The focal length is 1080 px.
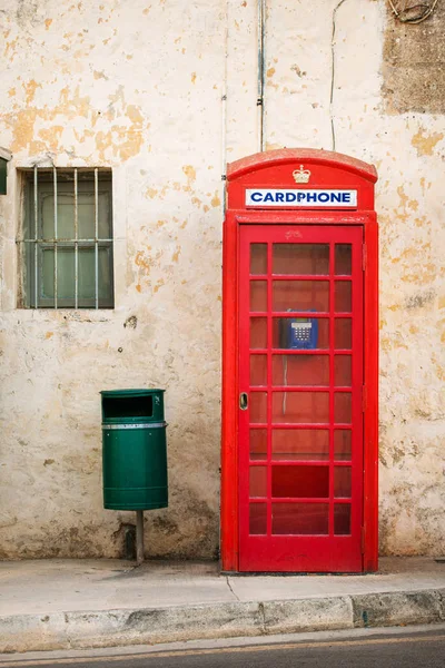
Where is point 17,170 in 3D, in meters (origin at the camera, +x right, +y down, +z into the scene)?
(-1.74, -1.38, 9.13)

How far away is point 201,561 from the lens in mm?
8867

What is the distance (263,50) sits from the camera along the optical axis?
9.04 meters

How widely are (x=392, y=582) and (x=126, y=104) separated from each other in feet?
14.6

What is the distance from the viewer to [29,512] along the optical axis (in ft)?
29.6

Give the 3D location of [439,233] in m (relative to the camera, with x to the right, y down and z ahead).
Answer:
(1.84, -0.85, 9.09)

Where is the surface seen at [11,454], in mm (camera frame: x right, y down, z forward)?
(-1771, 1014, 9047)

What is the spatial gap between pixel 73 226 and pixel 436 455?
365 centimetres

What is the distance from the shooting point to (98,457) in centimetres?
903

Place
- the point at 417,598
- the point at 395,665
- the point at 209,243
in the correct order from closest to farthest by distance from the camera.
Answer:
1. the point at 395,665
2. the point at 417,598
3. the point at 209,243

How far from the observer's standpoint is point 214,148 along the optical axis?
9.04 meters

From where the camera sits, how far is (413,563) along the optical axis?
340 inches

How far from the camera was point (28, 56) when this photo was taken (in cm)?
909

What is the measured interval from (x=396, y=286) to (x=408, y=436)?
4.16 feet

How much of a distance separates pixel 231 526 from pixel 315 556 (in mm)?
666

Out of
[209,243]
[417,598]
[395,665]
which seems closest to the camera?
[395,665]

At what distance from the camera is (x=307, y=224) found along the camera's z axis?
7.98 metres

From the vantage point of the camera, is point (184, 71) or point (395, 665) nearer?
point (395, 665)

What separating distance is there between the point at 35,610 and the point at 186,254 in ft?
11.1

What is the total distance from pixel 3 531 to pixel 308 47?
15.8 ft

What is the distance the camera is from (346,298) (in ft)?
26.4

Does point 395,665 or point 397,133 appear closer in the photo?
point 395,665

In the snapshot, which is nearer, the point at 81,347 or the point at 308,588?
the point at 308,588
